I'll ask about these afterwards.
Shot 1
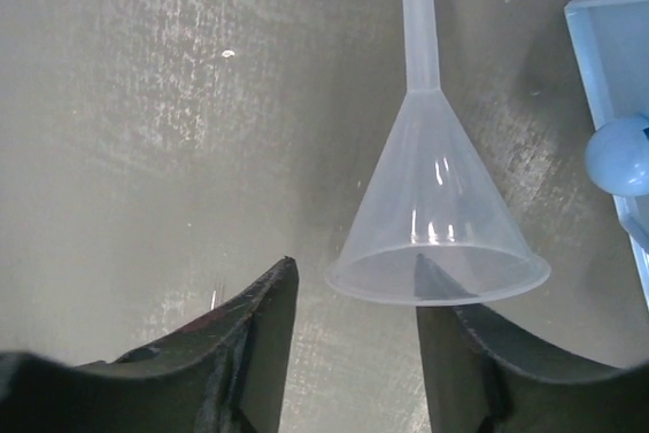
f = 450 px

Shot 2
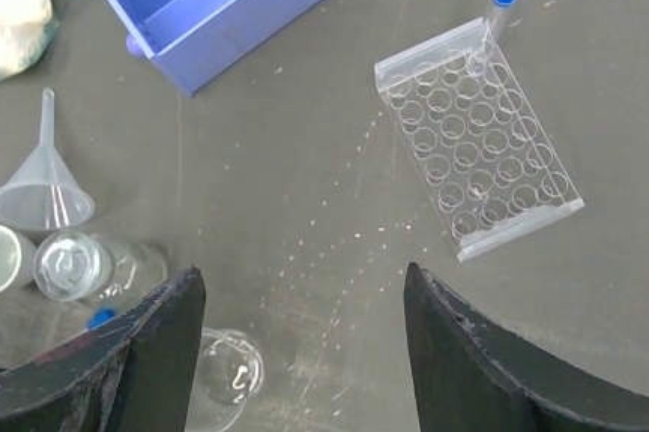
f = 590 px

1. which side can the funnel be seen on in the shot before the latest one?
right
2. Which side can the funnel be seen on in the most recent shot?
left
